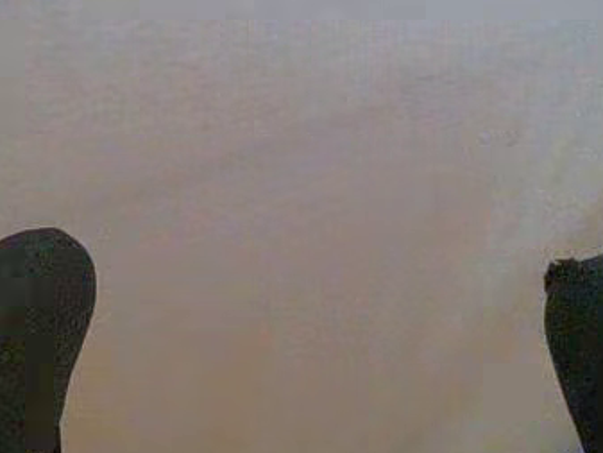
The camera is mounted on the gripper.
**From this vantage point, how far off is the surface at 496,208 (cm)?**
38.2 cm

**the depth at the surface at 464,267 (cm)?**
41.0 cm

**Estimate how far the surface at 213,15 lies from the surface at 169,94 in the physical scene. Answer in cm.**
3.1 cm

**Of the surface at 169,94 and the surface at 385,210, which sits deeper in the scene?**
the surface at 385,210

**For the surface at 131,176 and the surface at 340,239, whose distance to the camera is larger?**
the surface at 340,239

